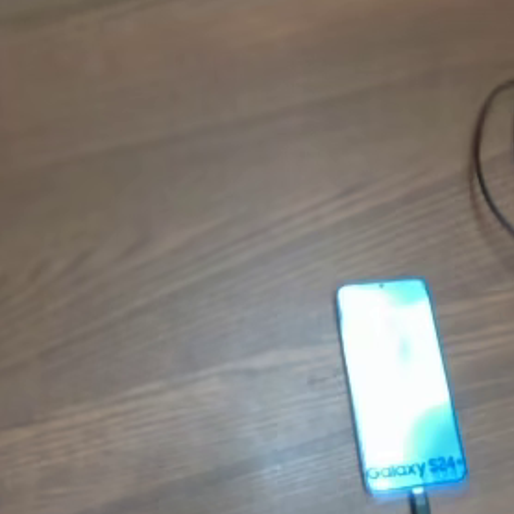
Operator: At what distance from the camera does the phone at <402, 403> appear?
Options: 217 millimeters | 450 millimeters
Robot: 450 millimeters
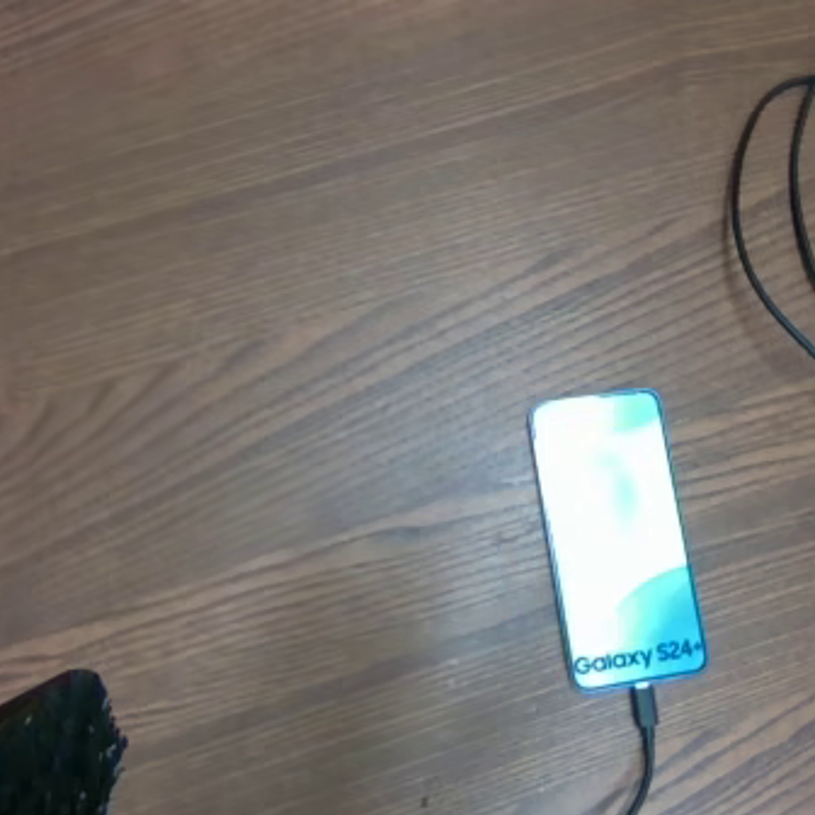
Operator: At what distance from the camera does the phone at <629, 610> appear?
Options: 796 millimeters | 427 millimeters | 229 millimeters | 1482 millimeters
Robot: 427 millimeters
